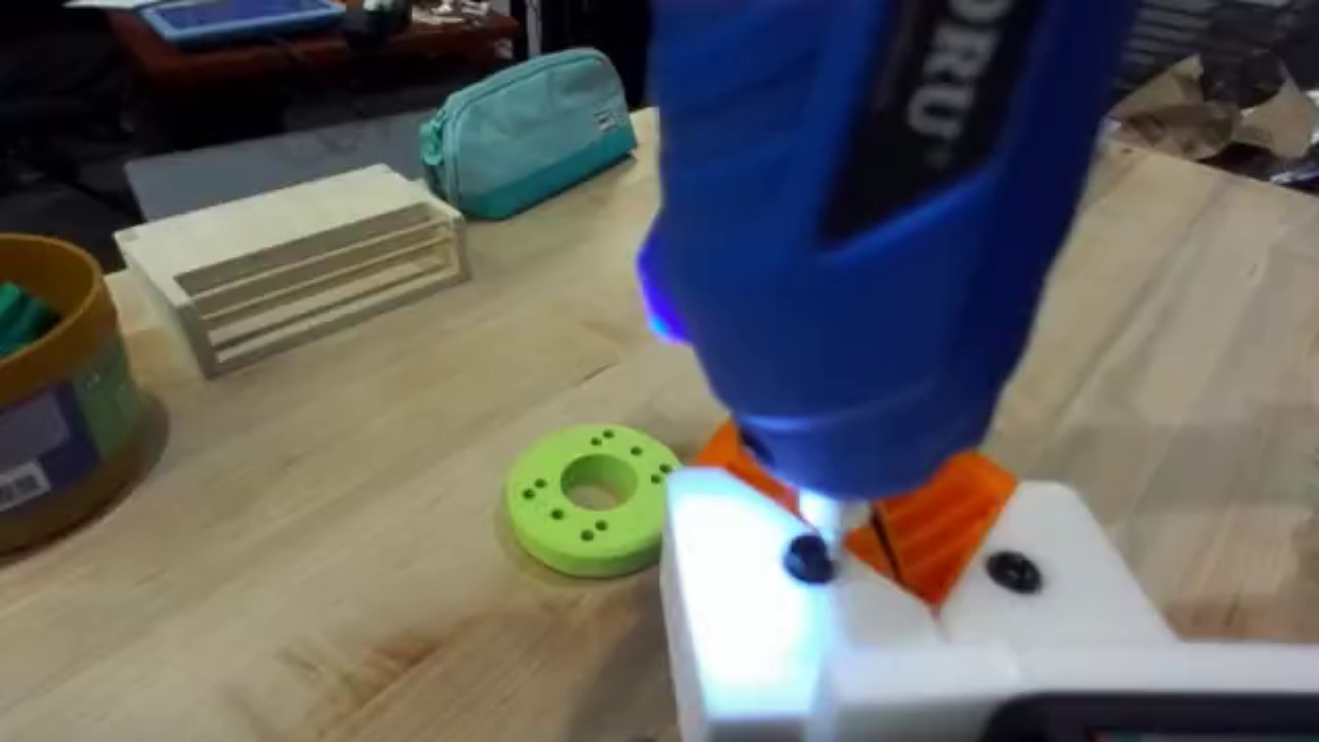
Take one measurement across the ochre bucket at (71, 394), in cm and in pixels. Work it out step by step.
Physical size ~ 13.5 cm
Edge pixels: (73, 246), (73, 526)
Size in the image = 526 - 246 = 280 px
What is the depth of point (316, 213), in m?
0.504
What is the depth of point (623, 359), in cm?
47.9
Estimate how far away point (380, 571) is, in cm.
34.2
